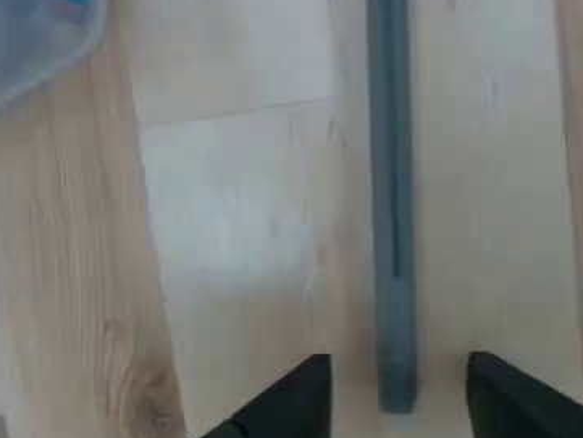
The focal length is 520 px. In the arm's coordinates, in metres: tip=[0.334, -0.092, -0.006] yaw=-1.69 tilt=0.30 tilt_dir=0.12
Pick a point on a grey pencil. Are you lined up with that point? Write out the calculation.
Grey pencil: at (388, 186)
Spot straight below the gripper: (404, 379)
Offset right in the picture ≈ -0.003 m
Offset up in the picture ≈ 0.039 m
Picture right, in the arm's axes = (cos(yaw), sin(yaw)) = (cos(-1.69), sin(-1.69)) = (-0.119, -0.993)
Picture up, in the arm's axes = (-sin(yaw), cos(yaw)) = (0.993, -0.119)
Move = offset right × picture right + offset up × picture up = -0.003 × (-0.119, -0.993) + 0.039 × (0.993, -0.119) = (0.039, -0.002) m
New position = tip + move = (0.334, -0.092) + (0.039, -0.002) = (0.373, -0.094) m
Length of the move = √(0.039² + (-0.002)²) = 0.039 m
Lined up (within 0.02 m)? 0.039 ≥ 0.02, so no
